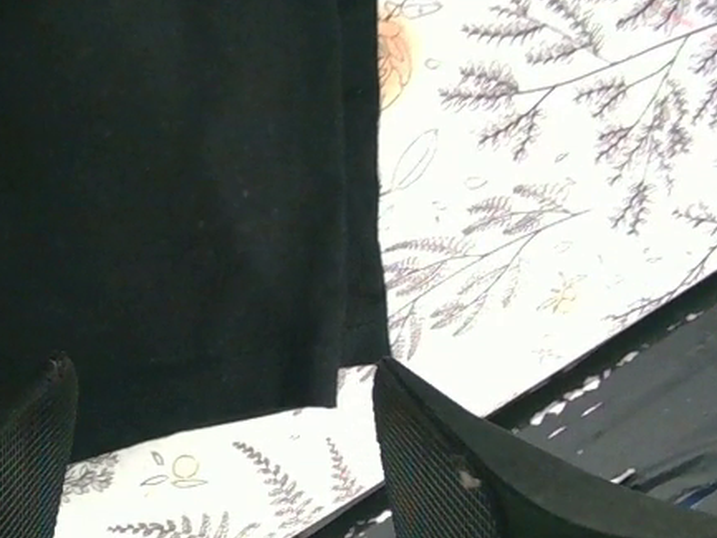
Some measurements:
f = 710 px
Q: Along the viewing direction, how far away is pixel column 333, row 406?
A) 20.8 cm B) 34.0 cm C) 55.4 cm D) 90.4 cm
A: A) 20.8 cm
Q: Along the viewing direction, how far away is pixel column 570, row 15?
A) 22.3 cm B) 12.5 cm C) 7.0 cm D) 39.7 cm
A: A) 22.3 cm
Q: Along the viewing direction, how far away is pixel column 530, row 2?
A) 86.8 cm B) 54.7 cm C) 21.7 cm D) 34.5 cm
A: C) 21.7 cm
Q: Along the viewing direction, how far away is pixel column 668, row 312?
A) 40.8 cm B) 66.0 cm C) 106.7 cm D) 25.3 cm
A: D) 25.3 cm
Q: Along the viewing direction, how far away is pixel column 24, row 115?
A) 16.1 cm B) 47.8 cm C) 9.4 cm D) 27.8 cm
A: A) 16.1 cm
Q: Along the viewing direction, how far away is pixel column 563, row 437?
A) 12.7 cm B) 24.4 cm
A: B) 24.4 cm
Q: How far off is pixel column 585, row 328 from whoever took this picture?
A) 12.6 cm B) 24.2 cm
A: B) 24.2 cm
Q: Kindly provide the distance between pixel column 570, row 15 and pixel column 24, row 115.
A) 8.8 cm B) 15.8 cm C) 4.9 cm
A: B) 15.8 cm
